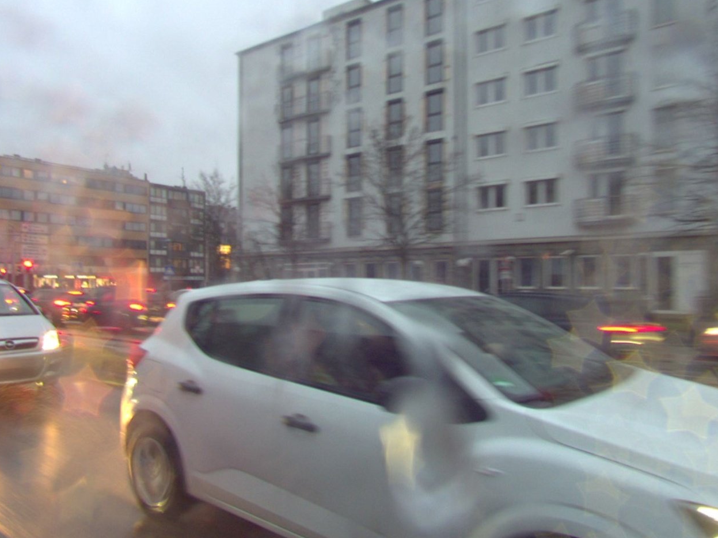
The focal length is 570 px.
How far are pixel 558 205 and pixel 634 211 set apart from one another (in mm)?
3456

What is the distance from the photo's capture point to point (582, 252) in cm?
2827

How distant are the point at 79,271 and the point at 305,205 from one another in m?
18.0

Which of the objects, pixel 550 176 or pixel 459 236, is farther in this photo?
pixel 459 236

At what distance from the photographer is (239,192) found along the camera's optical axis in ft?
139

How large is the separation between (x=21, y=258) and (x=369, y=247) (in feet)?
84.7

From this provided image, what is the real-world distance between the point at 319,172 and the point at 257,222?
571cm

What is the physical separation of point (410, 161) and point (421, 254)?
535cm

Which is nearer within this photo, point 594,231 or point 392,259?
point 594,231

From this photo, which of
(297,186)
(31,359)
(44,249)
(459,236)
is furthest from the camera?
(44,249)

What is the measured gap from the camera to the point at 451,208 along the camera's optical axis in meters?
27.3

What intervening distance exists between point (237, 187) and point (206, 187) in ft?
9.34

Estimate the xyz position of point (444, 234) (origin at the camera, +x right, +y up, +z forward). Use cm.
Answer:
(479, 189, 3254)

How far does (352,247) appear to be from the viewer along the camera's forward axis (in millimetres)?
36288

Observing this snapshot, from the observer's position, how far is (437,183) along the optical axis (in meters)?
33.0

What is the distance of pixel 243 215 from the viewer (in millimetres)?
42046

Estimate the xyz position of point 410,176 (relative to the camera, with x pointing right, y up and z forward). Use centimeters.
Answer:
(301, 530, 3393)

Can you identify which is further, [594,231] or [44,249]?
[44,249]

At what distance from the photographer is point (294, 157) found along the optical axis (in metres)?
39.3

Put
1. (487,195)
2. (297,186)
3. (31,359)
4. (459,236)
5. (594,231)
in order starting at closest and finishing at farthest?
(31,359)
(594,231)
(459,236)
(487,195)
(297,186)

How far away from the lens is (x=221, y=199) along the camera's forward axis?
40188 mm

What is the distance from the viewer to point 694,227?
84.4 feet

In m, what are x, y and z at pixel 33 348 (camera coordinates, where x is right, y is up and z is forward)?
(-4.60, -1.09, 7.88)
